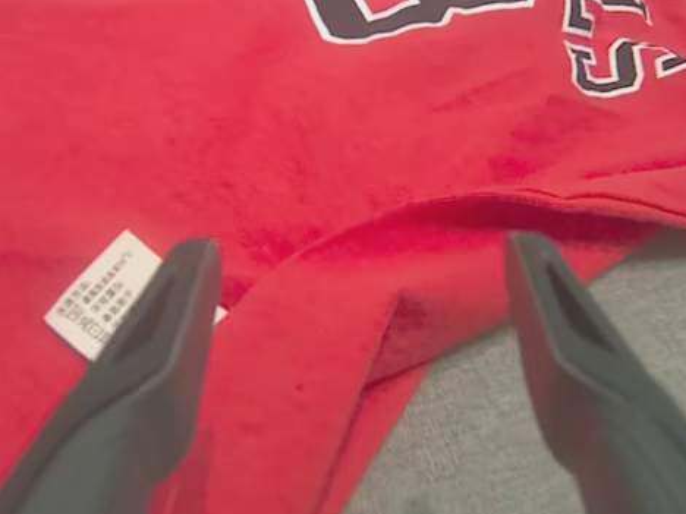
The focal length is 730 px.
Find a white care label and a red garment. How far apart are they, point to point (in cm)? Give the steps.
White care label: pixel (90, 309), depth ≈ 15.5 cm
Red garment: pixel (579, 68), depth ≈ 25.0 cm
Offset in the image plane ≈ 14.6 cm
Depth offset = 25.0 - 15.5 = 9.5 cm
Straight-line distance = √(offset in the image plane² + depth offset²) = √(14.6² + 9.5²) = 17.4 cm
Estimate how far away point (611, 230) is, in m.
0.198
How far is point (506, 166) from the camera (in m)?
0.208
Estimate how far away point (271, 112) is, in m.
0.204
